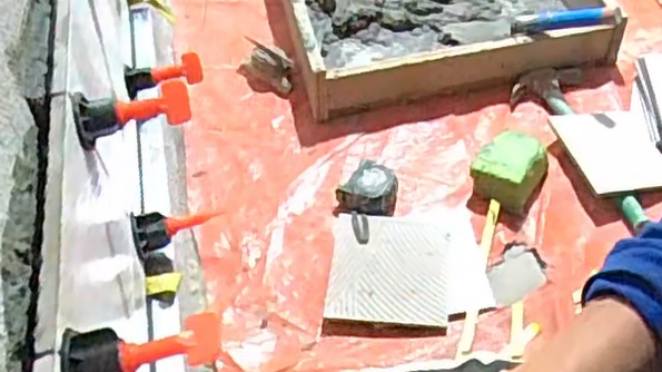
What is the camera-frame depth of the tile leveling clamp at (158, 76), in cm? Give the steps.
Edges: (125, 84), (201, 65)
Real size parallel to the image plane ≈ 6.4 cm
Size in the image = sqrt((201 - 125)^2 + (84 - 65)^2) = 78 px
Focal length ≈ 710 px
Depth = focal length * real size / size in the image = 710 * 6.4 / 78 = 58.3 cm
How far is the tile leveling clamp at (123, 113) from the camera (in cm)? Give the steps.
Edges: (74, 123), (190, 106)
Real size parallel to the image plane ≈ 6.6 cm
Size in the image = sqrt((190 - 74)^2 + (123 - 106)^2) = 117 px
Depth = focal length * real size / size in the image = 710 * 6.6 / 117 = 40.1 cm
